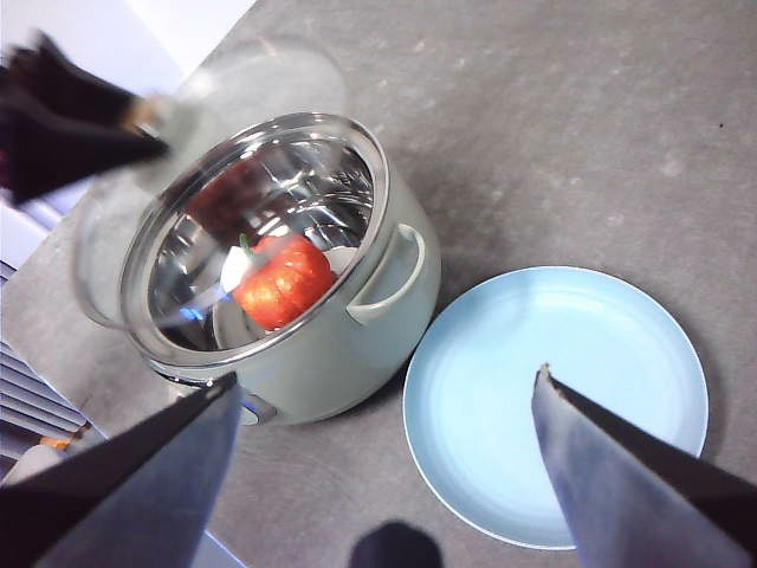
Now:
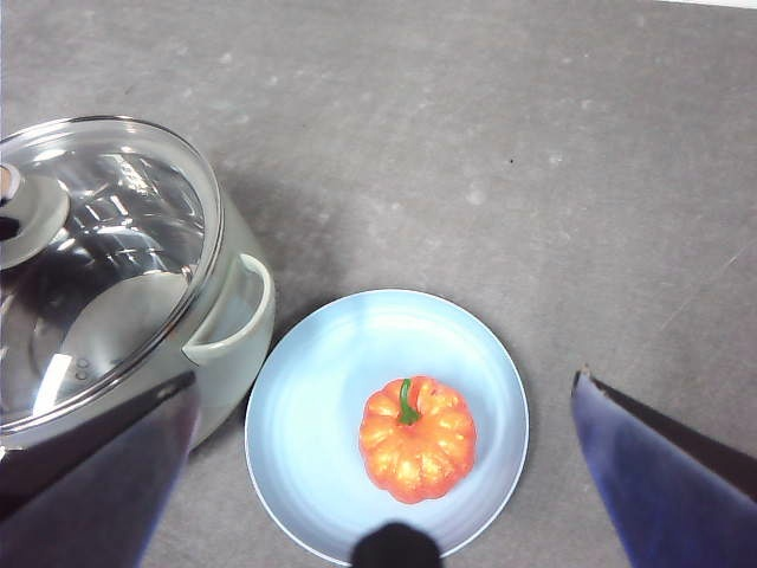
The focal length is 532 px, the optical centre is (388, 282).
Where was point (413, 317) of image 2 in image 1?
[582, 297]
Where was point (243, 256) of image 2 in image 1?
[401, 226]
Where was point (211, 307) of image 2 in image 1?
[371, 271]
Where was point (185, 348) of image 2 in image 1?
[348, 307]
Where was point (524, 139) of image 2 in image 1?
[740, 98]
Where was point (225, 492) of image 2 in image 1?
[385, 446]
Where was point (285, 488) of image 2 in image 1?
[437, 450]
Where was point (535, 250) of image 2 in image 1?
[742, 227]
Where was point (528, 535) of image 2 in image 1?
hidden
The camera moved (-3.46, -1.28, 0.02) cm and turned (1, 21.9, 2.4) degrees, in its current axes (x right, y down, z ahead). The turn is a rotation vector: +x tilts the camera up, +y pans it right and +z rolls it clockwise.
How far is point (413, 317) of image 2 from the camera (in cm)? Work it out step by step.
Match in image 1: (582, 297)
Lens distortion: small
With the camera's turn undone = (582, 297) rotated by (-1, -21.9, -2.4) degrees = (371, 302)
Parallax in x = 371 - 413 = -42 px
Pixels from centre = 371 - 388 = -17 px
Depth = (focal length * move right - pixels from centre * move ahead) / parallax = (532 * (-3.46) - (-17) * 0.02) / (-42) = (-1840.72 - (-0.34)) / (-42) = -1840.38 / (-42) = 43.8 cm
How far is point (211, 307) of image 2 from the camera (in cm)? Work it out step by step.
Match in image 1: (371, 271)
Lens distortion: small
With the camera's turn undone = (371, 271) rotated by (-1, -21.9, -2.4) degrees = (154, 285)
Parallax in x = 154 - 211 = -57 px
Pixels from centre = 154 - 388 = -234 px
Depth = (focal length * move right - pixels from centre * move ahead) / parallax = (532 * (-3.46) - (-234) * 0.02) / (-57) = (-1840.72 - (-4.68)) / (-57) = -1836.04 / (-57) = 32.2 cm
